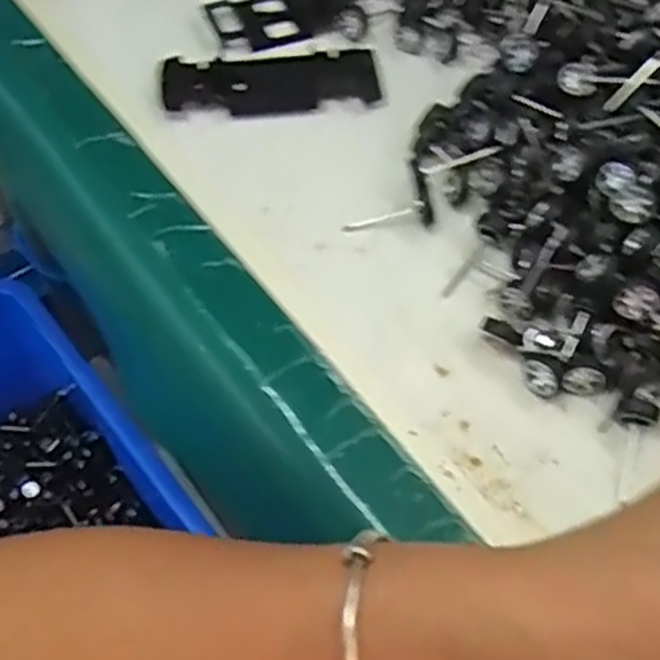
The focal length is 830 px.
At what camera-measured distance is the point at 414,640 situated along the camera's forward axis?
0.831 ft

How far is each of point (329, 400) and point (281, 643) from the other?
126 millimetres

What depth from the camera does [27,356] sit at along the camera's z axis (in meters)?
1.04

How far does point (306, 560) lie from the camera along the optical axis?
10.69 inches

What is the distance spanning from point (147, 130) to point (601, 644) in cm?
33.7

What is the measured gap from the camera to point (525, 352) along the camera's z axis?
1.254 ft

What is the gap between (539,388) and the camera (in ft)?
1.22

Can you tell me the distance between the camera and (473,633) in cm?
24.8

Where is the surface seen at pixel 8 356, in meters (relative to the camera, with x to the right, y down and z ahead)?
(-0.396, 0.032, 1.020)

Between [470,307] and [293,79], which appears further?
[293,79]

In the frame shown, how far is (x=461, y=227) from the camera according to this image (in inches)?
16.55

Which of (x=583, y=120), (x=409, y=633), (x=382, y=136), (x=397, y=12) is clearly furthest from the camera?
(x=397, y=12)

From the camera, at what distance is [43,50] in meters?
0.50

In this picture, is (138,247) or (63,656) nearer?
(63,656)

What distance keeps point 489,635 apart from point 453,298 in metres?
0.19

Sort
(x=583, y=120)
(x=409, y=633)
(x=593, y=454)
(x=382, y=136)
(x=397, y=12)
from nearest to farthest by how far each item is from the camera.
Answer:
(x=409, y=633) → (x=593, y=454) → (x=583, y=120) → (x=382, y=136) → (x=397, y=12)

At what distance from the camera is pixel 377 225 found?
427mm

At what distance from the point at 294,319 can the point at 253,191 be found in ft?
0.27

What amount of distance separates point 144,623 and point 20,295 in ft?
2.58

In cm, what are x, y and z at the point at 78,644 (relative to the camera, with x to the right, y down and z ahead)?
(-7.8, 9.7, 25.9)

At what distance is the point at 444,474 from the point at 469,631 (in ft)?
0.37

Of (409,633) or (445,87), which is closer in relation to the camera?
(409,633)

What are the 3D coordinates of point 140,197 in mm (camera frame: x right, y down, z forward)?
(-97, -69, 425)
